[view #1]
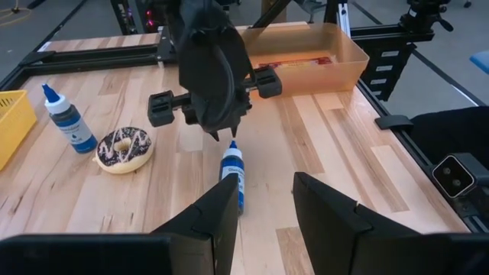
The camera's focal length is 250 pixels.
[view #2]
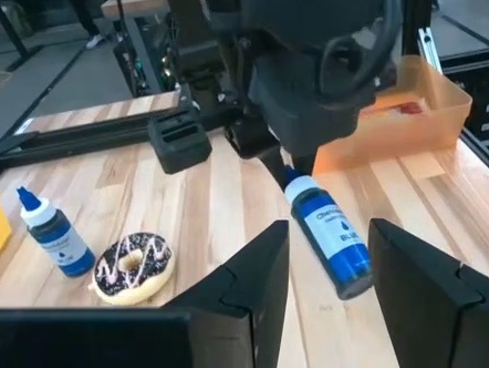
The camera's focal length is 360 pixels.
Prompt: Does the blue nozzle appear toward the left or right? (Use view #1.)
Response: left

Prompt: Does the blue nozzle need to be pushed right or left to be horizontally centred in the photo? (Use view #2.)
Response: right

